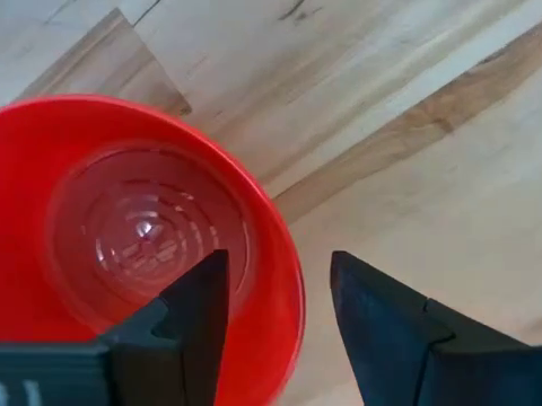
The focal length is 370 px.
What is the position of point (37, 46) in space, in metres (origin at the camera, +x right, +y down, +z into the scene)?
(-0.086, -0.058, 0.130)

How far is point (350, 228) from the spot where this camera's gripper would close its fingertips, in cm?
4.7

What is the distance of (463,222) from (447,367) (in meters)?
0.103

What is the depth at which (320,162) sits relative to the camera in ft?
0.458

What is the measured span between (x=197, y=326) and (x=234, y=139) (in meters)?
0.088

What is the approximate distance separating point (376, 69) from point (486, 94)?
3.9 cm

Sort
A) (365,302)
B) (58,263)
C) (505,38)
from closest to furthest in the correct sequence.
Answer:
1. (365,302)
2. (505,38)
3. (58,263)

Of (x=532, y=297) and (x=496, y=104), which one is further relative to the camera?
(x=532, y=297)

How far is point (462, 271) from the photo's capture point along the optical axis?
150mm

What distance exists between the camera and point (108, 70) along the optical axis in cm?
13.2

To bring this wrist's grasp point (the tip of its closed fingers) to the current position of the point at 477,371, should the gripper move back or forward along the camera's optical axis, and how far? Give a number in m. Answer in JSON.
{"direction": "back", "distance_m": 0.060}

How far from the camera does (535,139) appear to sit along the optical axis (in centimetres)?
13.5

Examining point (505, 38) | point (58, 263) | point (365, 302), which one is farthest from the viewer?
point (58, 263)

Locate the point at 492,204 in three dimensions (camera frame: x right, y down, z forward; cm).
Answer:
(8.4, 0.1, 14.2)

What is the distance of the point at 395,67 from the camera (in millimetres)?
129

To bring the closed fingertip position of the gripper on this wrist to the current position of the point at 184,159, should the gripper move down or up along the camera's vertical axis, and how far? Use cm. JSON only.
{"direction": "up", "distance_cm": 3.7}

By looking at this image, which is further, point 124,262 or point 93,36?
point 124,262

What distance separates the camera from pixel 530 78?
0.424 feet

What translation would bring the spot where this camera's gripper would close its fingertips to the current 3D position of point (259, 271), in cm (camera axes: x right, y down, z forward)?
(-0.9, 0.7, 3.7)

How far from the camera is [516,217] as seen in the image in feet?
0.470

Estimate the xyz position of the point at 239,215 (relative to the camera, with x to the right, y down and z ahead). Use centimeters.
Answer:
(-1.3, 0.5, 14.5)

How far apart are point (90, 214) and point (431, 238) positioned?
13.7 centimetres

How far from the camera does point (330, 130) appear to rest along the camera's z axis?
0.446 ft

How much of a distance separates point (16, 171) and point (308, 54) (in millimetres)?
109

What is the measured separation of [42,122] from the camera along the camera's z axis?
0.106 meters

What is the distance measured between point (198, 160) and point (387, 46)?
78 mm

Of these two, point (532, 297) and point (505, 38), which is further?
point (532, 297)
